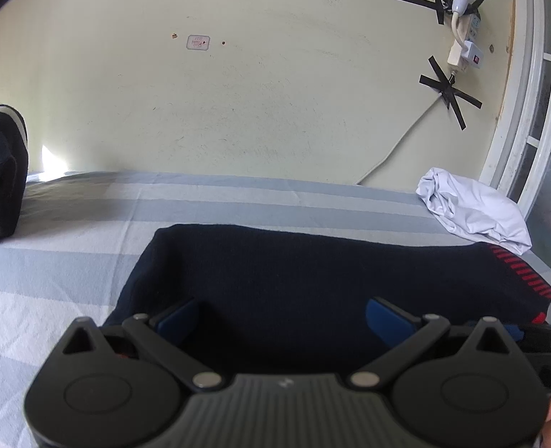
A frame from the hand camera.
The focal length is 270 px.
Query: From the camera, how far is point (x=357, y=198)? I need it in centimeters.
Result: 42.7 centimeters
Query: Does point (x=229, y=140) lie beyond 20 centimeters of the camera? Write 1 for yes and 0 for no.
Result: 1
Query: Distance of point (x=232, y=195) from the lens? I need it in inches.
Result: 14.2 inches
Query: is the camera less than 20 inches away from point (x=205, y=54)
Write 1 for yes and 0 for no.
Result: 1
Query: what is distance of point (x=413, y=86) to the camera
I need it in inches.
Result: 16.8 inches
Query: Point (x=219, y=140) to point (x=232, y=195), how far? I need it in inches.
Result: 4.6 inches
